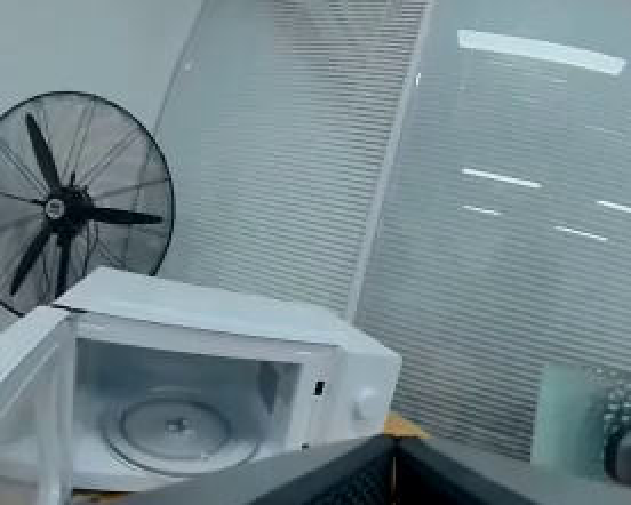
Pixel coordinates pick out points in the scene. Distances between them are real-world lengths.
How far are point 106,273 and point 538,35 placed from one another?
1322 millimetres

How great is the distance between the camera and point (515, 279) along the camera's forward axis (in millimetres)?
846

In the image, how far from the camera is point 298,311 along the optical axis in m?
0.640

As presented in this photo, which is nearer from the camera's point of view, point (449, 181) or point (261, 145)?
point (449, 181)

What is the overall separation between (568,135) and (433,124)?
0.412 meters

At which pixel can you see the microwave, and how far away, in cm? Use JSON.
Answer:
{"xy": [202, 389], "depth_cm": 63.2}

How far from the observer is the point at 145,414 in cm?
52.3

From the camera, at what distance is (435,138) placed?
3.233 ft

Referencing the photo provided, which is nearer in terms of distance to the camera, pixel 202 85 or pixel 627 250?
pixel 627 250

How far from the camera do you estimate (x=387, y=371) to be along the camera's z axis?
0.471m

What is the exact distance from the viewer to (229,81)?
1.361 metres

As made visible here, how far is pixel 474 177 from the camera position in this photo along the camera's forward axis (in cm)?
92.5

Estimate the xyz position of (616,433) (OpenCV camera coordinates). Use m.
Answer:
(0.110, 0.069, 0.088)

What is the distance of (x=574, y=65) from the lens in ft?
2.673

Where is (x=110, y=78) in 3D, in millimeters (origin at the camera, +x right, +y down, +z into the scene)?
(-879, -723, 1328)

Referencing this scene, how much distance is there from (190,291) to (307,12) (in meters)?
1.232

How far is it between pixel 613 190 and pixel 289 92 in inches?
44.49

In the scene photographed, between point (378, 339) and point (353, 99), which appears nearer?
point (378, 339)
